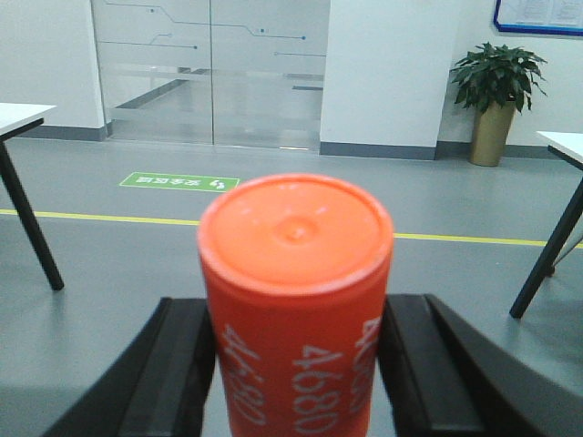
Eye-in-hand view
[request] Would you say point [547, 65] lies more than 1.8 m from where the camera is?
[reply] yep
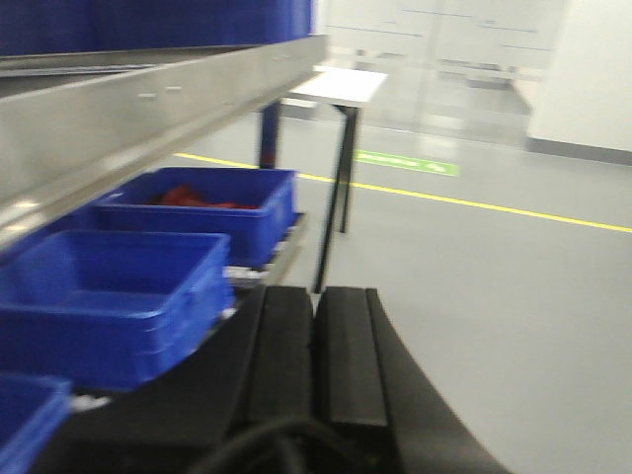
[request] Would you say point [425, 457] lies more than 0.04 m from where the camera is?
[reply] yep
